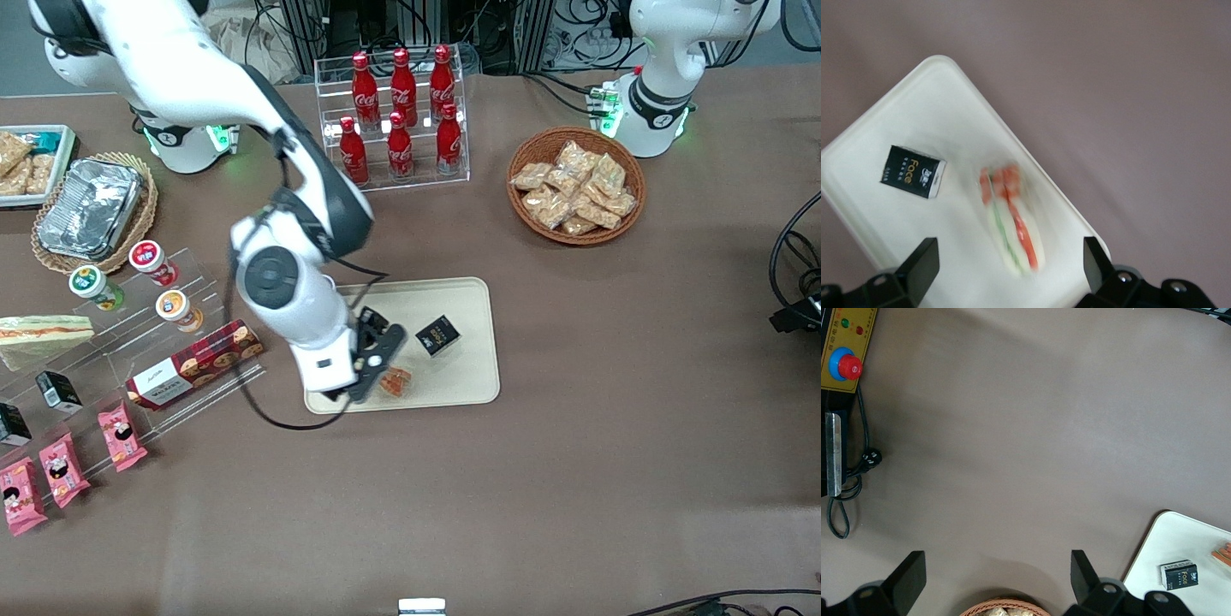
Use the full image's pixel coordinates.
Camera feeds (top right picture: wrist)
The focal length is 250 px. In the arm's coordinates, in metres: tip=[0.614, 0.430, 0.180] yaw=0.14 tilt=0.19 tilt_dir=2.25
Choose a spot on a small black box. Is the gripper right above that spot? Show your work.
Small black box: pixel (912, 172)
Spot straight below the gripper: (1036, 197)
Gap right in the picture ≈ -0.163 m
Gap up in the picture ≈ 0.039 m
Picture right, in the arm's axes = (cos(yaw), sin(yaw)) = (cos(0.14), sin(0.14)) = (0.990, 0.140)
Picture up, in the arm's axes = (-sin(yaw), cos(yaw)) = (-0.140, 0.990)
Move = gap right * picture right + gap up * picture up = -0.163 * (0.990, 0.140) + 0.039 * (-0.140, 0.990) = (-0.167, 0.016) m
New position = tip + move = (0.614, 0.430) + (-0.167, 0.016) = (0.447, 0.446) m
Length of the move = sqrt((-0.167)^2 + 0.016^2) = 0.168 m
Lined up (within 0.02 m)? 0.168 >= 0.02, so no
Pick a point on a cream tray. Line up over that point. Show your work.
Cream tray: pixel (917, 115)
Spot straight below the gripper: (1036, 197)
Gap right in the picture ≈ -0.171 m
Gap up in the picture ≈ 0.120 m
Picture right, in the arm's axes = (cos(yaw), sin(yaw)) = (cos(0.14), sin(0.14)) = (0.990, 0.140)
Picture up, in the arm's axes = (-sin(yaw), cos(yaw)) = (-0.140, 0.990)
Move = gap right * picture right + gap up * picture up = -0.171 * (0.990, 0.140) + 0.120 * (-0.140, 0.990) = (-0.186, 0.095) m
New position = tip + move = (0.614, 0.430) + (-0.186, 0.095) = (0.428, 0.525) m
Length of the move = sqrt((-0.186)^2 + 0.095^2) = 0.209 m
Already lined up (within 0.02 m)? 0.209 >= 0.02, so no
